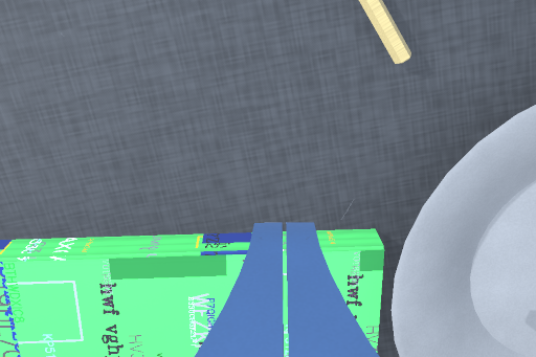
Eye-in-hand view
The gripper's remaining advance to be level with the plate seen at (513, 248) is 5.5 centimetres.
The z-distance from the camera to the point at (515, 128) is 15.5 centimetres.
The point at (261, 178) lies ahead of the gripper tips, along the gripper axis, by 5.7 centimetres.
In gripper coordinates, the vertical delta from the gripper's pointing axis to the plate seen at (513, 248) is 5.0 centimetres down.
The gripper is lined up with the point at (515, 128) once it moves 7.6 centimetres to the right and 0.4 centimetres up.
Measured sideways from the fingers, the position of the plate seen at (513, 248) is 9.0 centimetres to the right.
